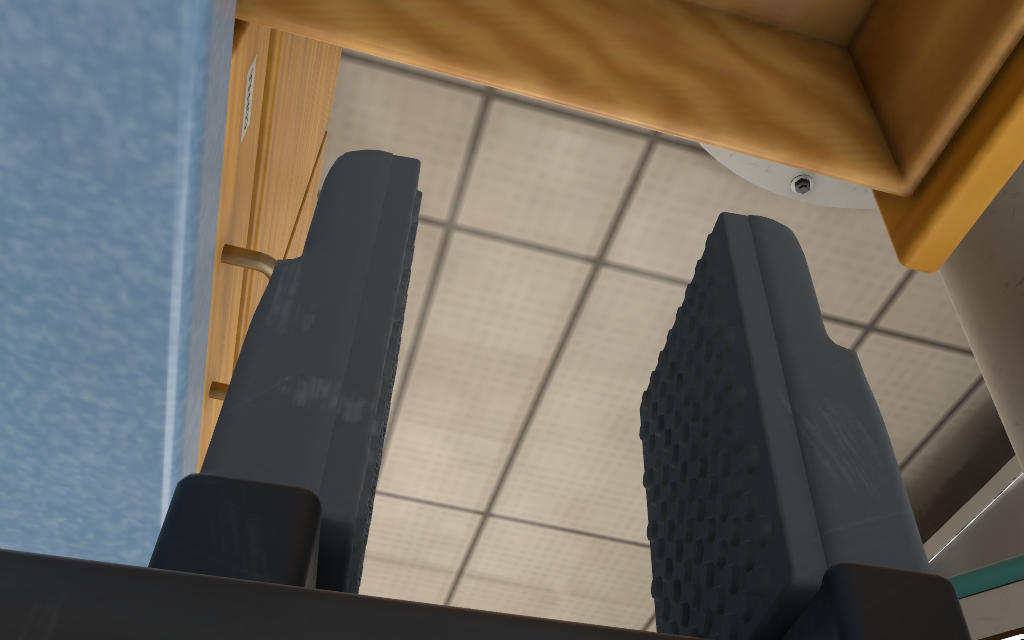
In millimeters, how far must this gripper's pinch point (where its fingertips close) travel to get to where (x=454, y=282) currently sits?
1201

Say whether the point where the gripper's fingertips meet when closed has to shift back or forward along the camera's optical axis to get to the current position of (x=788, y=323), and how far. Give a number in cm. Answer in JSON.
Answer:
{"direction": "back", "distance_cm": 2.6}

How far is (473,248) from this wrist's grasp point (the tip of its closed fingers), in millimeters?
1159

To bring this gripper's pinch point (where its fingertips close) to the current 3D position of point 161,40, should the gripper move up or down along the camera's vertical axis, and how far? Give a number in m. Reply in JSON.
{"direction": "up", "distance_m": 0.077}

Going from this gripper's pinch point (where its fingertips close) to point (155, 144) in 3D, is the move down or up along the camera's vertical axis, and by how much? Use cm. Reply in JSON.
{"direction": "up", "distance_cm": 5.2}

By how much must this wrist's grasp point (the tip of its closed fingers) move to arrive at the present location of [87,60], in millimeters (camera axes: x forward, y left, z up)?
(155, 129, 73)

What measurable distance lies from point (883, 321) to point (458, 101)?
663 mm

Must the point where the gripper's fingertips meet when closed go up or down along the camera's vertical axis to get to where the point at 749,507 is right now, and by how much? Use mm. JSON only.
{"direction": "down", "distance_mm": 21}

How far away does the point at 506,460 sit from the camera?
1.590 metres

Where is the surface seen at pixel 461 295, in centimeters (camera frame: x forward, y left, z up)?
(134.4, 7.0, 3.4)

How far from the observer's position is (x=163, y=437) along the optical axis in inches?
16.03

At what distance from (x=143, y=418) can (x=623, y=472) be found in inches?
49.71

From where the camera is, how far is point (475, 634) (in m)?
0.066

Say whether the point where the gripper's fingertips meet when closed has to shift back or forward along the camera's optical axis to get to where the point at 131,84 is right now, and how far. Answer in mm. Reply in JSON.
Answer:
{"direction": "forward", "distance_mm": 160}

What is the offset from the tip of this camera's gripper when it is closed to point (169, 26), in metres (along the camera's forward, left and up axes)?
(0.147, 0.102, 0.080)

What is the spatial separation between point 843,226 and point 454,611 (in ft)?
4.102

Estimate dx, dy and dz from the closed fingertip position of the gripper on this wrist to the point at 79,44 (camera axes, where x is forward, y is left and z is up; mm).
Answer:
(152, 130, 77)

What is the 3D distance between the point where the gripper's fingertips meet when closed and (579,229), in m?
1.134

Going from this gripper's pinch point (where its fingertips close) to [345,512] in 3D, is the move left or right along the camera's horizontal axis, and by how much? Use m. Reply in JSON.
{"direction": "left", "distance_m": 0.018}

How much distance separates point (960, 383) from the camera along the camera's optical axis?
1.421 meters
